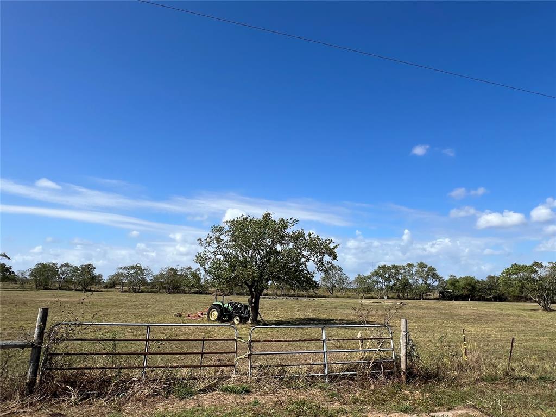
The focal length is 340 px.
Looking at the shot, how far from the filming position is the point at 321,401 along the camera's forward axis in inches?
272

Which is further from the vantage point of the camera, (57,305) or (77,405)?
(57,305)

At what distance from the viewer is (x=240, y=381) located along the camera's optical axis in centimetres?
741

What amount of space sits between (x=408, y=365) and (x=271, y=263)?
13.8 meters

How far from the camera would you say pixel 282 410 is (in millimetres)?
6332

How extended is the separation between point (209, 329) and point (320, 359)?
1052cm

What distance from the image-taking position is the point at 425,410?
6.61 m

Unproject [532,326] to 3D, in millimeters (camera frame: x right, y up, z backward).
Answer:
(20277, -9370, -27094)

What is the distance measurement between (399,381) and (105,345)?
960 centimetres

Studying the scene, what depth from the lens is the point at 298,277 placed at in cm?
2267

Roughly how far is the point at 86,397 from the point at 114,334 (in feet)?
7.07

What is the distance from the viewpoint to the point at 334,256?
23328 mm

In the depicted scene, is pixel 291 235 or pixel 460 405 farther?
pixel 291 235

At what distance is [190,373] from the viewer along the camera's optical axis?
7.45 m

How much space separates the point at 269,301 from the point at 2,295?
4103 cm

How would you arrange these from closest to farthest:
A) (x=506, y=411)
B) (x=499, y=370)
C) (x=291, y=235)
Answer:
(x=506, y=411) < (x=499, y=370) < (x=291, y=235)

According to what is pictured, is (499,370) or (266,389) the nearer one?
(266,389)

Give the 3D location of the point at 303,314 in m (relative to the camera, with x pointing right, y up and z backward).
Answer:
(2.47, -10.36, -33.19)

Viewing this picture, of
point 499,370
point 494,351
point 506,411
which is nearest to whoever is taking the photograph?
point 506,411

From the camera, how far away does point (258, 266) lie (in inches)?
872

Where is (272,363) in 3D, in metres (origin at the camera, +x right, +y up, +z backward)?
(-0.15, -4.17, -9.13)

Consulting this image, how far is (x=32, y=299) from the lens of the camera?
41.7 m

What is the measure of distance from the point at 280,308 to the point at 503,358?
3095 centimetres
